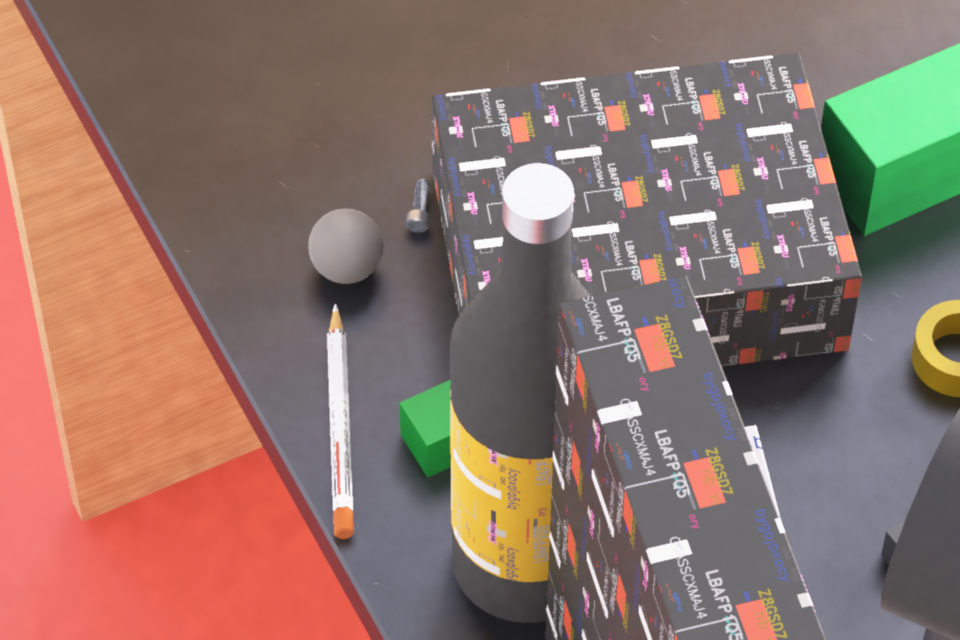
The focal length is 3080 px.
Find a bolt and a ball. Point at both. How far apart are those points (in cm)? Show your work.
Bolt: at (419, 209), depth ~ 166.4 cm
Ball: at (345, 246), depth ~ 161.7 cm
Gap across the image ~ 4.3 cm
Depth gap = 166.4 - 161.7 = 4.7 cm
Distance = sqrt(gap across the image**2 + depth gap**2) = sqrt(4.3**2 + 4.7**2) = 6.4 cm
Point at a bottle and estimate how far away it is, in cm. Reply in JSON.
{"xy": [511, 402], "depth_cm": 137.4}
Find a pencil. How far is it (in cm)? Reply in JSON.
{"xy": [340, 429], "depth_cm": 158.3}
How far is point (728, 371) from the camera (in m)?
1.615
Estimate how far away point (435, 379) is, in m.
1.612
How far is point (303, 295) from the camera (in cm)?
164.3
